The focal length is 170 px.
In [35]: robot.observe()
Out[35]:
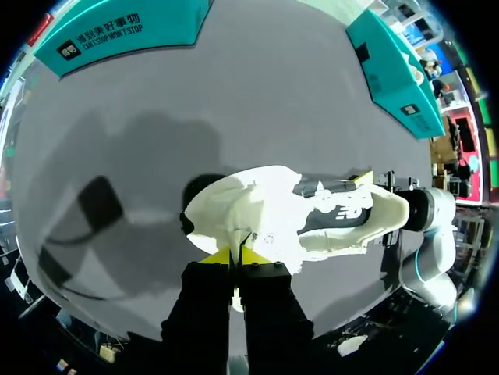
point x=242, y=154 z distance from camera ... 8.4 inches
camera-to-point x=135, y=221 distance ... 7.4 inches
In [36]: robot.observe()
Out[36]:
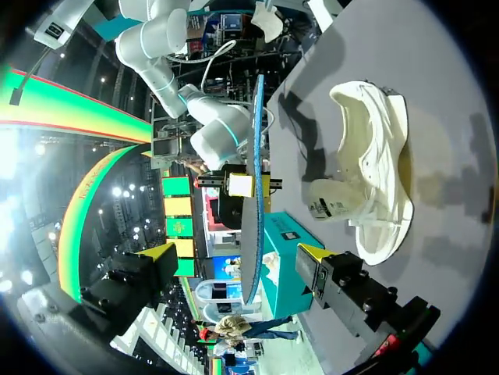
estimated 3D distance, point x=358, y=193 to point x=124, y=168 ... 248.7 inches
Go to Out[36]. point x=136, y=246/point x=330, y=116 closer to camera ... point x=330, y=116
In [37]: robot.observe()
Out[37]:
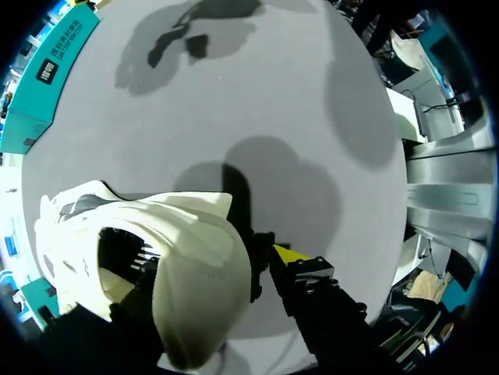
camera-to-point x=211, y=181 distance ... 5.8 inches
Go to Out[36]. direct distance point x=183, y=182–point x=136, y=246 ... 137.6 inches
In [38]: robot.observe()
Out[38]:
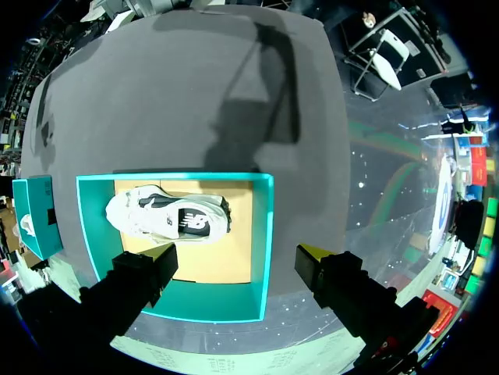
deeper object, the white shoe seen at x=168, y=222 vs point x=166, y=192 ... point x=166, y=192
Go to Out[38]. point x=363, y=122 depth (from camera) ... 46.8 inches
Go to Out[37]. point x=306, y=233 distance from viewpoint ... 5.9 inches
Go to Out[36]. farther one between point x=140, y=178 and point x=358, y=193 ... point x=140, y=178
